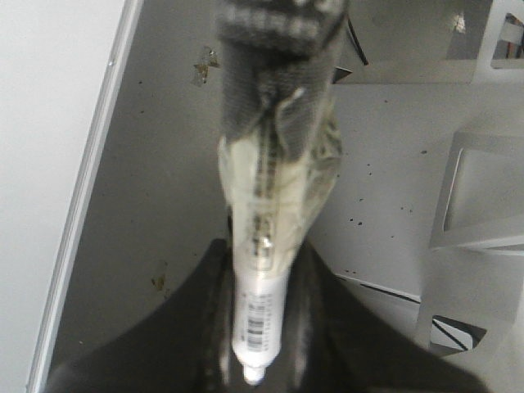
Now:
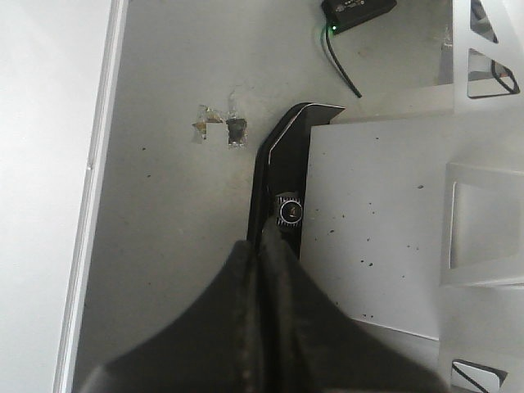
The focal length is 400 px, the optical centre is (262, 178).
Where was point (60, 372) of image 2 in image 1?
[58, 269]
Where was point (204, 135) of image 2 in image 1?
[204, 78]
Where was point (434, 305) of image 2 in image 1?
[420, 265]
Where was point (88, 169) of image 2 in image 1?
[109, 64]
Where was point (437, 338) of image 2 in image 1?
[419, 296]
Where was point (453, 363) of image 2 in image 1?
[434, 320]
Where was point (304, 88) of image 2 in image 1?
hidden
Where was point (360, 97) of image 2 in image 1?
[367, 64]
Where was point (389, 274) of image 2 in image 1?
[378, 234]
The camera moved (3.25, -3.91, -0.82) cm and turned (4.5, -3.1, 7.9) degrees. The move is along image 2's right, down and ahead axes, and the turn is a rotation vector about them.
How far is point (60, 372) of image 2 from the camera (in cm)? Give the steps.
Same point in image 1: (58, 269)
Lens distortion: small
With the camera's turn undone = (58, 269) rotated by (-4.5, 3.1, -7.9) degrees = (96, 326)
Shift in y = 326 - 372 = -46 px
Pixels from centre = 326 - 178 = 148 px
Depth = (focal length * move down - pixels from centre * move ahead) / shift = (400 * (-3.91) - 148 * (-0.82)) / (-46) = (-1564 - (-121.36)) / (-46) = -1442.64 / (-46) = 31.4 cm
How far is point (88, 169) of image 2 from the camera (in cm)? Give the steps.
Same point in image 1: (109, 64)
Lens distortion: small
With the camera's turn undone = (109, 64) rotated by (-4.5, 3.1, -7.9) degrees = (124, 119)
Shift in y = 119 - 169 = -50 px
Pixels from centre = 119 - 178 = -59 px
Depth = (focal length * move down - pixels from centre * move ahead) / shift = (400 * (-3.91) - (-59) * (-0.82)) / (-50) = (-1564 - 48.38) / (-50) = -1612.38 / (-50) = 32.2 cm
